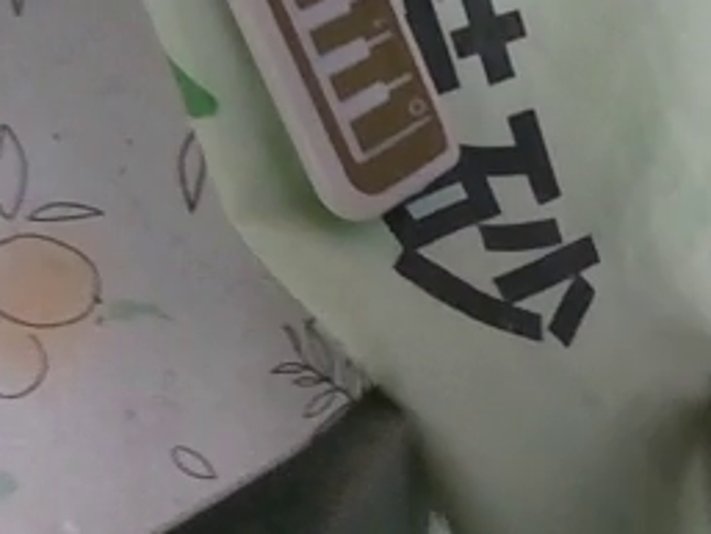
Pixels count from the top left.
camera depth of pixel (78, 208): 5.8 in
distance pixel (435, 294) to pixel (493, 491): 0.9 in
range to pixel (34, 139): 5.7 in
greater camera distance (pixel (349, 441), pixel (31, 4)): Pixel (31, 4)
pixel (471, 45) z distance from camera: 5.0 in
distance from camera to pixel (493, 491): 5.3 in
